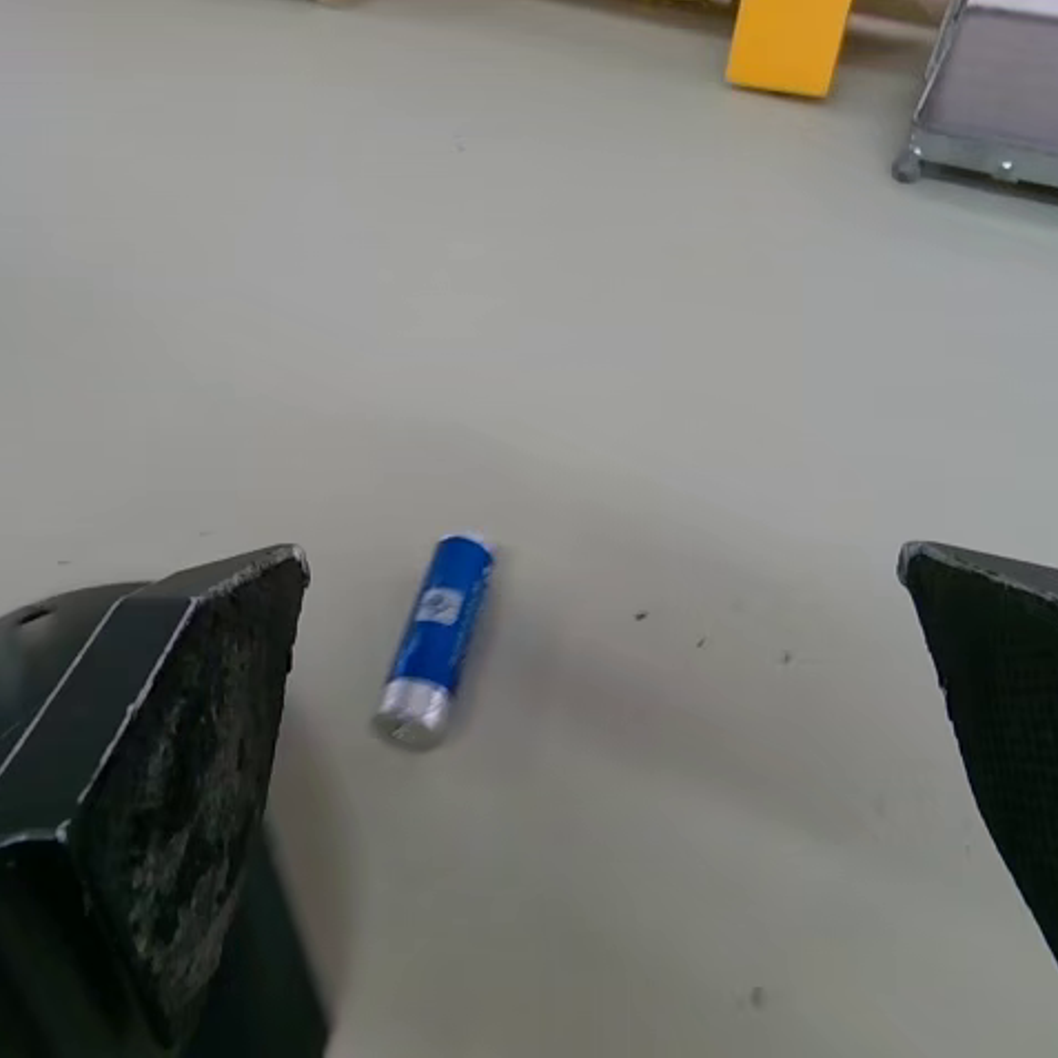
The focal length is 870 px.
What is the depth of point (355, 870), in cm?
14.3
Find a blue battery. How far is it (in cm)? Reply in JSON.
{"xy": [418, 702], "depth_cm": 16.1}
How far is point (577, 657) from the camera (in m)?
0.180
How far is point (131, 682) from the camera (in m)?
0.063
